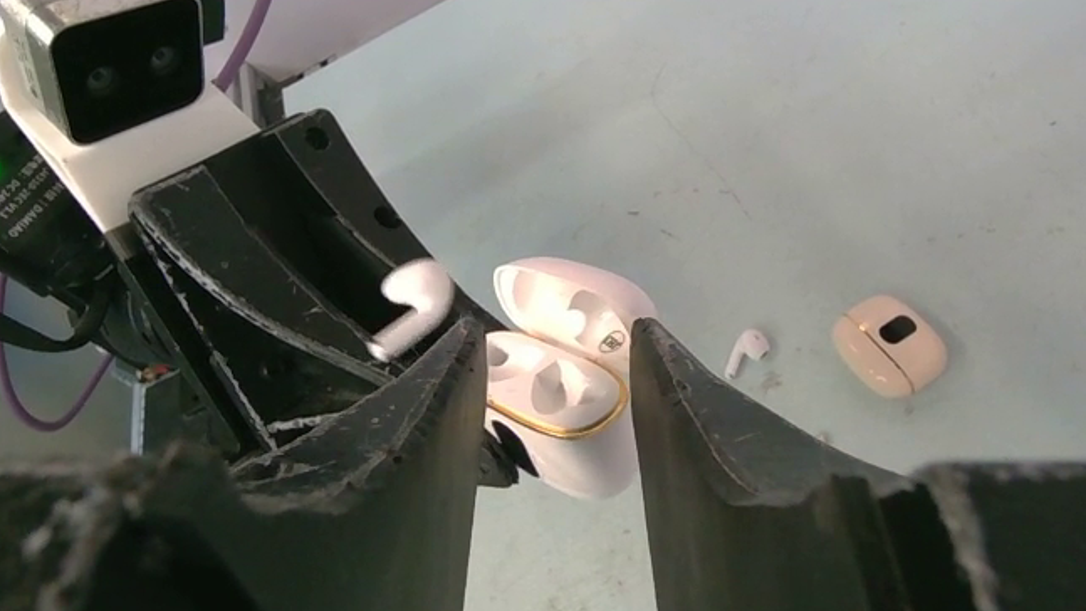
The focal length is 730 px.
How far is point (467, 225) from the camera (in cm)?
55.0
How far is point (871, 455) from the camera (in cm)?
36.8
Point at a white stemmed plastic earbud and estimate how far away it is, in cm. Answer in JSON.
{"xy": [417, 286], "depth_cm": 20.9}
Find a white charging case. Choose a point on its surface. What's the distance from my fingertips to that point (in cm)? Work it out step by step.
Where the fingertips would meet: at (554, 331), depth ≈ 14.9 cm
White charging case: at (559, 365), depth ≈ 17.0 cm
Ahead = object depth - fingertip depth = 17.0 - 14.9 = 2.1 cm
Right of the fingertips ≈ 0.1 cm
Down from the fingertips ≈ 1.0 cm
Total distance = √(ahead² + right² + down²) = √(2.1² + 0.1² + 1.0²) = 2.3 cm
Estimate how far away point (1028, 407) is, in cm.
35.6
